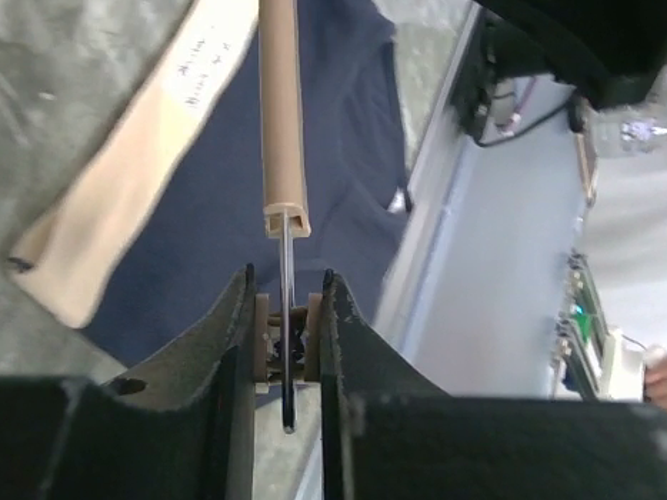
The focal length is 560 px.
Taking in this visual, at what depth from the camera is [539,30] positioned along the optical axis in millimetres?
193

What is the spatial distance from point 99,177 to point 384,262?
242 millimetres

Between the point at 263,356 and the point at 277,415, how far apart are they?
9.40 inches

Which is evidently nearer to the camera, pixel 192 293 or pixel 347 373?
pixel 347 373

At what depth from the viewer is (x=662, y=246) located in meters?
1.38

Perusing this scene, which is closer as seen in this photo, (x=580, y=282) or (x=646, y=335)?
(x=580, y=282)

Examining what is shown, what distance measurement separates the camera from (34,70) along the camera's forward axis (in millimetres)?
212

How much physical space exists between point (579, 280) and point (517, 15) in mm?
815

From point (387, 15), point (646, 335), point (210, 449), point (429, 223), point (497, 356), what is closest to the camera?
point (210, 449)

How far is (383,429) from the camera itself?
0.03 meters

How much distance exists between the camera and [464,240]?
56.0cm

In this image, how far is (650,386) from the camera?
2.956ft

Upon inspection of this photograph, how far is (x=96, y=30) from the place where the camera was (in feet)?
0.76

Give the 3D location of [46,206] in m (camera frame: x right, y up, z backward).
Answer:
(-0.116, 0.018, -0.220)

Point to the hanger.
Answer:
(277, 57)

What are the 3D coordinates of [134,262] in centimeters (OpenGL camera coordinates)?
(-9.0, -0.5, -25.0)

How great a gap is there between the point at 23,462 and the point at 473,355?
59.7 cm

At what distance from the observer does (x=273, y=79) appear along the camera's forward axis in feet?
0.47
